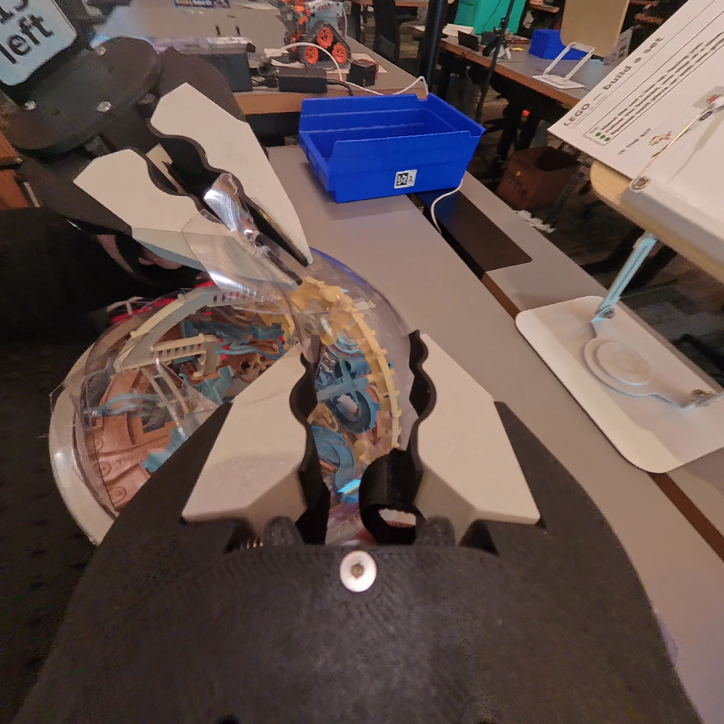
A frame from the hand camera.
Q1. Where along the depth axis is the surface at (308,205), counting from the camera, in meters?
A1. 0.553

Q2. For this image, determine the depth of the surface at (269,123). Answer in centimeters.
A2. 68.6

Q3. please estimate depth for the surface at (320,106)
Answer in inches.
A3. 23.4

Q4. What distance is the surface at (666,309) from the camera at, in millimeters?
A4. 1604

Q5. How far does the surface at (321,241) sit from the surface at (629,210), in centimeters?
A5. 38.2

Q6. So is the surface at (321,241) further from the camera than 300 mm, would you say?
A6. yes

